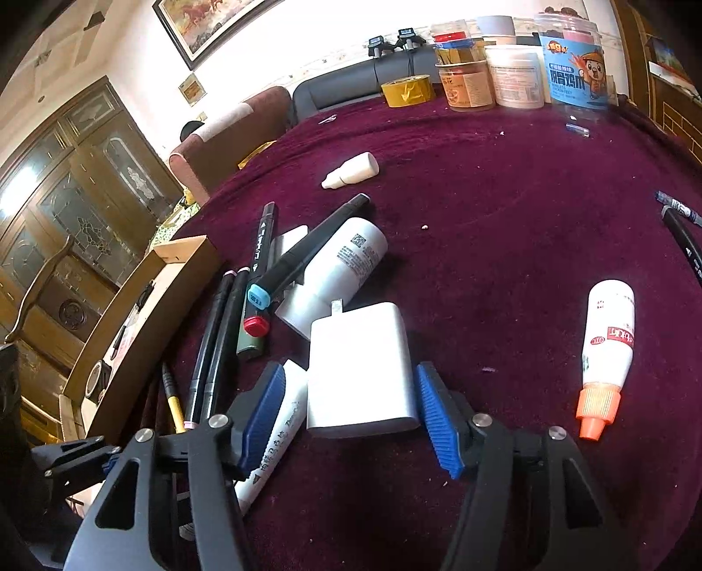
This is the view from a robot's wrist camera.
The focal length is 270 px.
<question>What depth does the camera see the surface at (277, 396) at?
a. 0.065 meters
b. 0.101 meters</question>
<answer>b. 0.101 meters</answer>
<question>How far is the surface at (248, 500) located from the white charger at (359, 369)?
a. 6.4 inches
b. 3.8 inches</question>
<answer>b. 3.8 inches</answer>
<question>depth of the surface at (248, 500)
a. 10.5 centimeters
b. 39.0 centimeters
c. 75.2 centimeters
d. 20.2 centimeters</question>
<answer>a. 10.5 centimeters</answer>
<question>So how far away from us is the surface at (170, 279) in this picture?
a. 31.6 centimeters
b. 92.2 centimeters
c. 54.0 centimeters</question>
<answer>a. 31.6 centimeters</answer>
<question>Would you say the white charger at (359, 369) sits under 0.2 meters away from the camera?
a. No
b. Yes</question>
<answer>b. Yes</answer>
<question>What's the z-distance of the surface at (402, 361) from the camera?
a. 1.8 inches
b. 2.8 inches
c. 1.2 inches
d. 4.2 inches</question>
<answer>d. 4.2 inches</answer>
